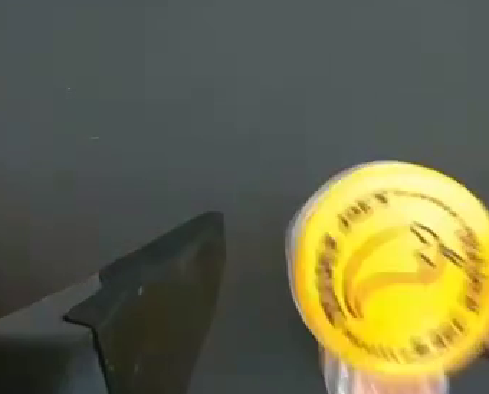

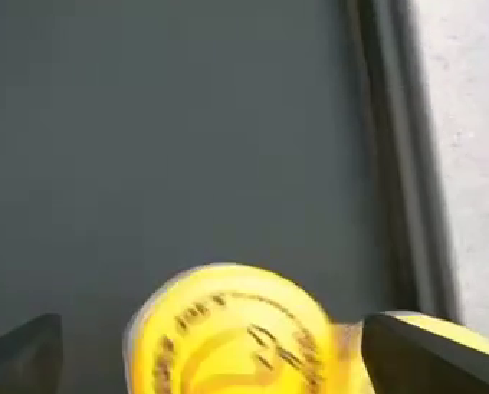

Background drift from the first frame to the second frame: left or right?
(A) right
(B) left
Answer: B
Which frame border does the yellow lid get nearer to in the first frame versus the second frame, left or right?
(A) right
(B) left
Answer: A
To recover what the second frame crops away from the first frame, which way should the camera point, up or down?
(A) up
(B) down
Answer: B
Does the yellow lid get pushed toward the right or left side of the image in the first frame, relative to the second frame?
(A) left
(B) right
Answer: B
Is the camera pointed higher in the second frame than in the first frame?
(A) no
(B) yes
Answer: B
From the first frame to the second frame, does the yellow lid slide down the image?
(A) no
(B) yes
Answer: B
